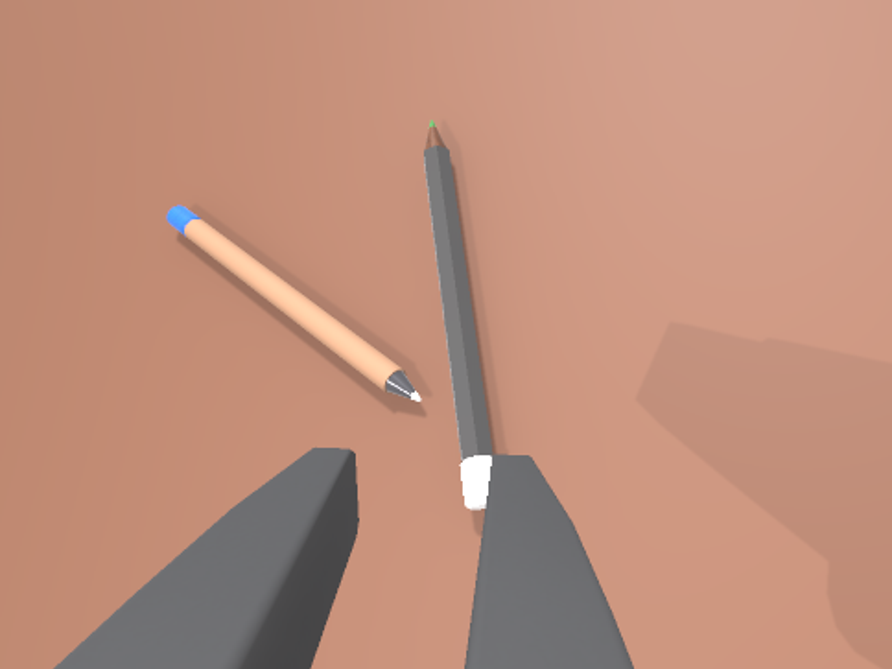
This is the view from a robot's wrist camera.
How far off is the pen near [295, 305] from the hand's fingertips?
=> 12.3 cm.
How far off is the pencil near [457, 323] from the hand's fingertips?
=> 8.6 cm.
How far off is the point at [39, 668] from the hand's fingertips?
=> 19.0 cm.
How far off is the point at [461, 349] from the hand's fingertips?
=> 8.2 cm.
How far off is the point at [692, 11] from the hand's fingertips?
=> 16.2 cm.
